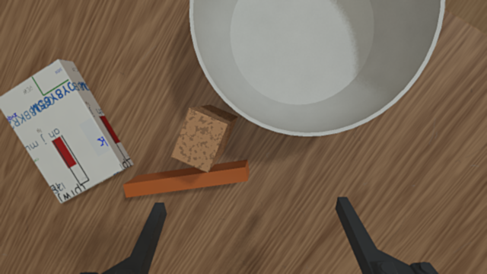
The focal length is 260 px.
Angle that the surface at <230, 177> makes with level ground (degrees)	0
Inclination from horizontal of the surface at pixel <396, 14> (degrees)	67
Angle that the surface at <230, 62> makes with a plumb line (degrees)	29
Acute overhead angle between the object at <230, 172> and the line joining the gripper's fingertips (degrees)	8
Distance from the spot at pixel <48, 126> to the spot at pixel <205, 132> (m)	0.150
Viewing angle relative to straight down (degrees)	10
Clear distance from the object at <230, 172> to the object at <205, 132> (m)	0.009
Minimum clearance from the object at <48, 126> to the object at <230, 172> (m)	0.010
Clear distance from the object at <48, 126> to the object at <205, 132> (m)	0.062
